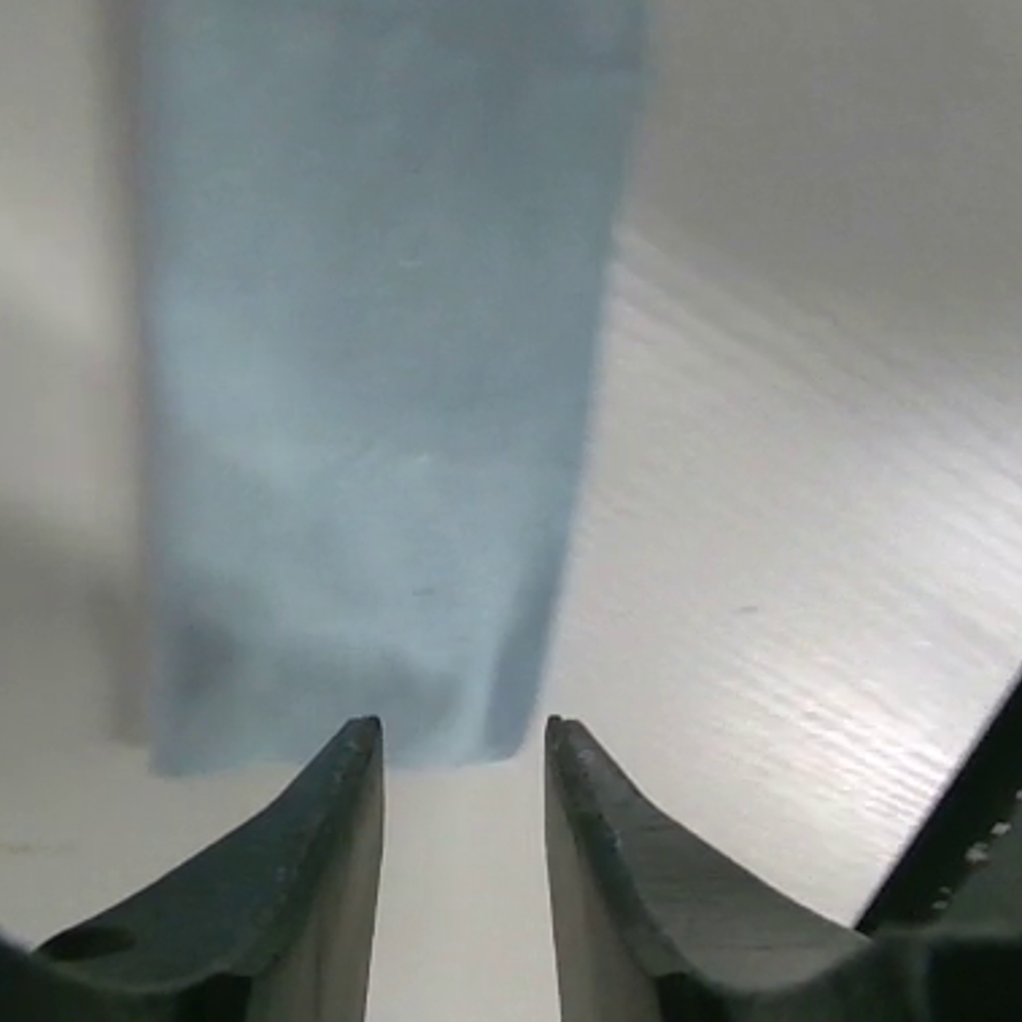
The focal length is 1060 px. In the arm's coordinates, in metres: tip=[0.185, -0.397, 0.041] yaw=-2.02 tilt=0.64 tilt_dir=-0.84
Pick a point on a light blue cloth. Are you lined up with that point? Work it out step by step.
Light blue cloth: pixel (386, 141)
Spot straight below the gripper: (413, 669)
Gap right in the image ≈ -0.003 m
Gap up in the image ≈ 0.081 m
Image right, in the arm's axes = (cos(yaw), sin(yaw)) = (cos(-2.02), sin(-2.02)) = (-0.434, -0.901)
Image up, in the arm's axes = (-sin(yaw), cos(yaw)) = (0.901, -0.434)
Move = gap right × image right + gap up × image up = -0.003 × (-0.434, -0.901) + 0.081 × (0.901, -0.434) = (0.074, -0.032) m
Goal = tip + move = (0.185, -0.397) + (0.074, -0.032) = (0.259, -0.429) m
Distance to move = √(0.074² + (-0.032)²) = 0.081 m
Lined up (within 0.02 m)? 0.081 ≥ 0.02, so no
